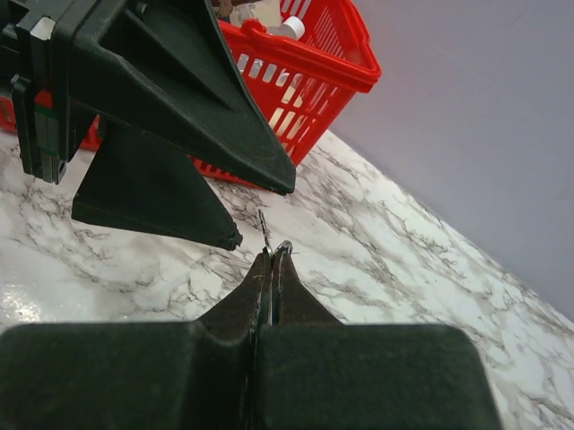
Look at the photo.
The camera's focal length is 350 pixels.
how far away is the spot at <325, 279> from the camera in this shot
=> Looks like 49.2 cm.
Measure the spot at <334, 57> to the spot at <291, 146>, straight line.
=> Just about 13.5 cm.
How far does the camera sit from the spot at <291, 146>?
=> Depth: 46.7 cm.
Say the depth of the spot at <334, 57>.
=> I'd say 35.9 cm.
How far away does the spot at <555, 212> sit from the point where this was shot?
=> That's 59.3 cm.
